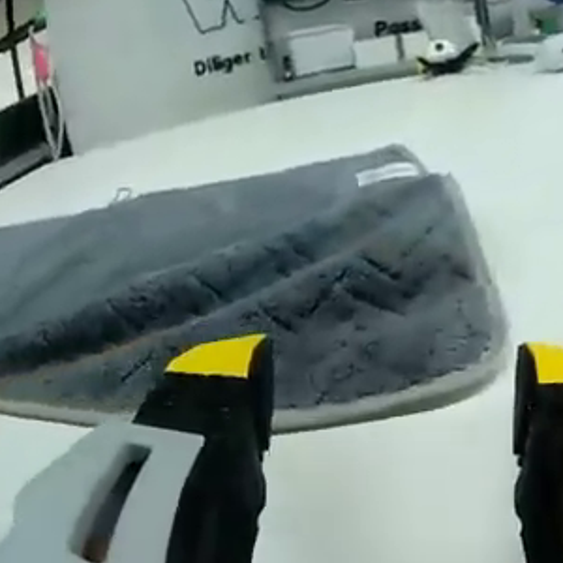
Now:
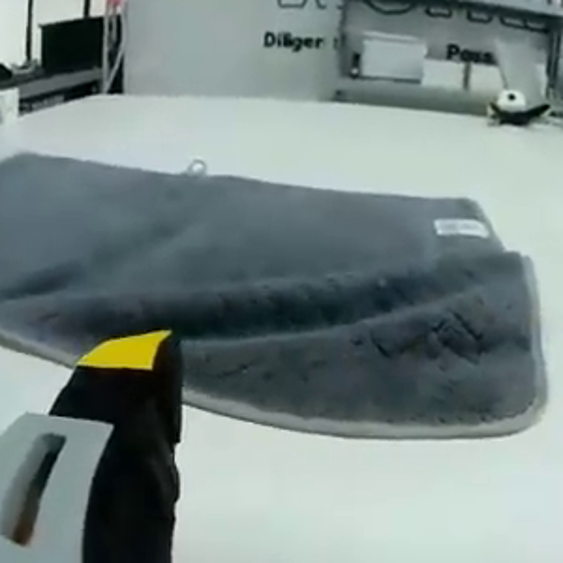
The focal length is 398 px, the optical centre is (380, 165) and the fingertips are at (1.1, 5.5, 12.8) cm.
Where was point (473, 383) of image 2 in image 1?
[400, 338]
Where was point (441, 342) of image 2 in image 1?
[350, 293]
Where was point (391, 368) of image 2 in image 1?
[298, 343]
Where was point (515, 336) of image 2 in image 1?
[447, 265]
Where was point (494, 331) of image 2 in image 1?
[416, 263]
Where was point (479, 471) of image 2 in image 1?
[422, 456]
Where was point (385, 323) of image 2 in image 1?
[283, 288]
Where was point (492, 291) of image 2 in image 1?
[408, 220]
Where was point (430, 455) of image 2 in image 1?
[362, 440]
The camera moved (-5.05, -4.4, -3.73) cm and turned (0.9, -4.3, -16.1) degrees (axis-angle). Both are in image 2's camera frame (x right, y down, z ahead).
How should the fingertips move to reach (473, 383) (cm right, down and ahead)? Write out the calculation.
Match in image 1: (400, 338)
Lens distortion: too large to triangulate
Depth by eye ≈ 18.6 cm
Right of the camera ≈ 5.0 cm
Down from the camera ≈ 11.6 cm
Offset = (right, down, depth) − fingertips = (5.0, 11.6, 18.6) − (1.1, 5.5, 12.8) = (3.9, 6.1, 5.8) cm
Would closing now pinch that exact spot? no
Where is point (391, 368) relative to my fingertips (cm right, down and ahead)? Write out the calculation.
Match in image 1: (298, 343)
Lens distortion: too large to triangulate
Depth by eye ≈ 19.5 cm
Right of the camera ≈ 0.6 cm
Down from the camera ≈ 11.0 cm
Offset = (right, down, depth) − fingertips = (0.6, 11.0, 19.5) − (1.1, 5.5, 12.8) = (-0.5, 5.5, 6.7) cm
Would closing now pinch that exact spot? no
